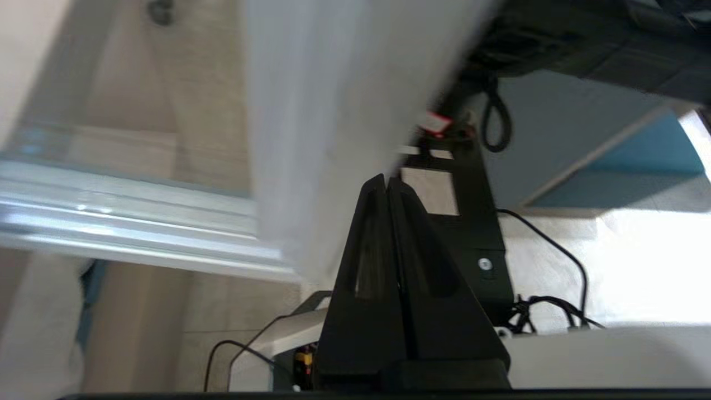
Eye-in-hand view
The estimated depth of point (142,305) from the camera is 73 centimeters.
Point (210,350) is at a depth of 105 centimeters.
In camera coordinates, point (61,300) has a depth of 59 centimeters.
